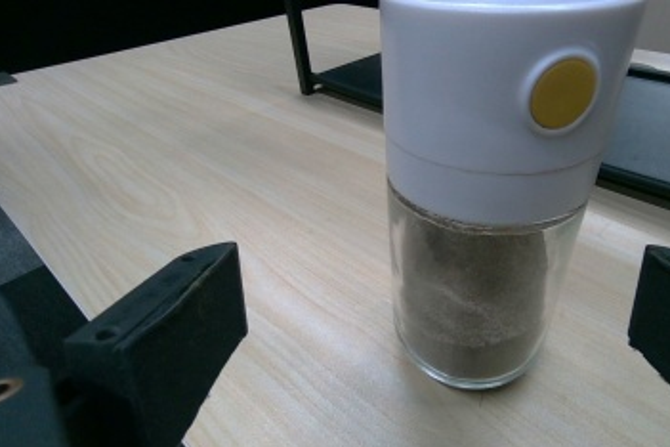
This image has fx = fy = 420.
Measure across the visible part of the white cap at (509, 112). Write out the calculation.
Actual span ≈ 5.1 cm
Endpoints: (384, 112), (613, 112)
Span in the image = 613 - 384 = 229 px
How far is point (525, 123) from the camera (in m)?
0.08
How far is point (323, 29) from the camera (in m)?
0.56
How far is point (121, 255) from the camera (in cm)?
21.0
